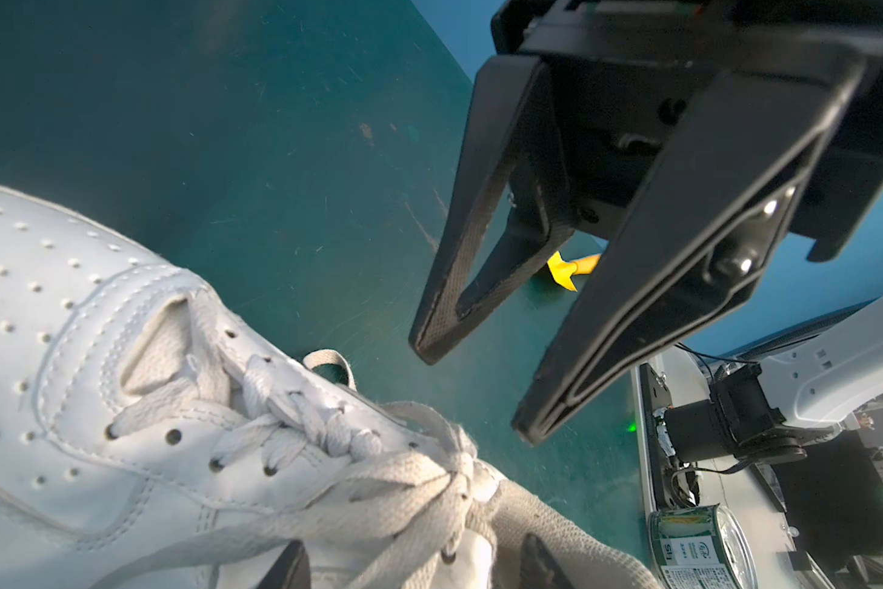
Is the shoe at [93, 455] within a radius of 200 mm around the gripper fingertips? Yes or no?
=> yes
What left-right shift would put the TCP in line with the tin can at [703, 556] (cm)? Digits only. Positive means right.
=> +26.0
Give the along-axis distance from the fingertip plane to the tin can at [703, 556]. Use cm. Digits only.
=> 16.6
